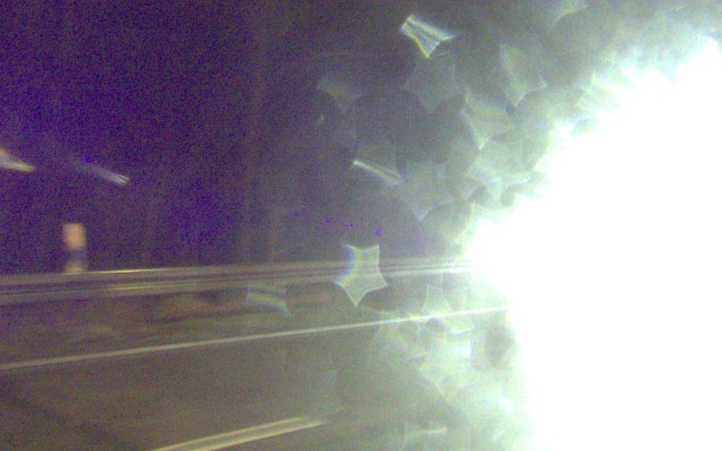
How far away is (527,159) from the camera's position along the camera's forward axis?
25628 mm

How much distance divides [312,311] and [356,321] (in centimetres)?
61

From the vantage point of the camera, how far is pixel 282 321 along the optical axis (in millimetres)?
10252

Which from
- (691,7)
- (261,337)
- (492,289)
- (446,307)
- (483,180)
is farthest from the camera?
(691,7)

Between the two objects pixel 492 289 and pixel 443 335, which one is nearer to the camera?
pixel 443 335

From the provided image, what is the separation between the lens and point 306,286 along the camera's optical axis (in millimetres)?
13481

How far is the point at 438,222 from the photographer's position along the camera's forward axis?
21000mm

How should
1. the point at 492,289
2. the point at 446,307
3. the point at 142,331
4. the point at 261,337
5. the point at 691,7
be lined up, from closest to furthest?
the point at 142,331 < the point at 261,337 < the point at 446,307 < the point at 492,289 < the point at 691,7

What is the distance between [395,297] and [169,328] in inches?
178

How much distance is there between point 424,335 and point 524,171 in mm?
14275

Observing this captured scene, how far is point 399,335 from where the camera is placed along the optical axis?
10046 mm

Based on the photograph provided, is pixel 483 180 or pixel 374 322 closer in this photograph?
pixel 374 322

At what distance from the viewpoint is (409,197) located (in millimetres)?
20118

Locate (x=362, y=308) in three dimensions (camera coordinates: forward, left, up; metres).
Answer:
(11.55, -0.02, -1.12)

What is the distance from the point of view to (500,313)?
1309 centimetres

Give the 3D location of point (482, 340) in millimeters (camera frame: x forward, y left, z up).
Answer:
(9619, -1366, -1272)

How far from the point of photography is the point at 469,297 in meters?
13.4

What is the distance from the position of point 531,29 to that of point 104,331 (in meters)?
17.6

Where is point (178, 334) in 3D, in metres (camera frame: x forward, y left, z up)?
(9.09, 2.04, -1.18)

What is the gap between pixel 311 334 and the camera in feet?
33.7

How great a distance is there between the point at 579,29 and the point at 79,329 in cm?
1952

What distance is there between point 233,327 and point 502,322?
3.78 m

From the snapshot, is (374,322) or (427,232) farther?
(427,232)
